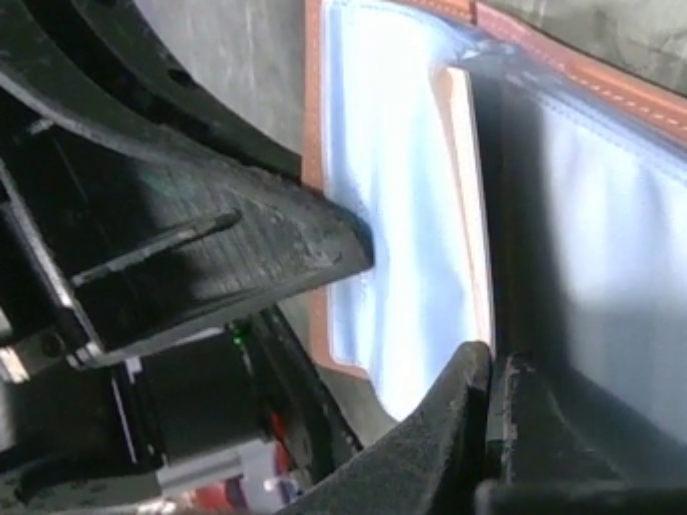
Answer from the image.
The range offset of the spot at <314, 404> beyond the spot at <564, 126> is 28.4 centimeters.
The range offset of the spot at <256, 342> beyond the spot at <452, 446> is 37.7 centimeters.
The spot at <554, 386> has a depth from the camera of 14.3 centimeters.
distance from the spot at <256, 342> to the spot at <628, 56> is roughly 36.9 centimeters
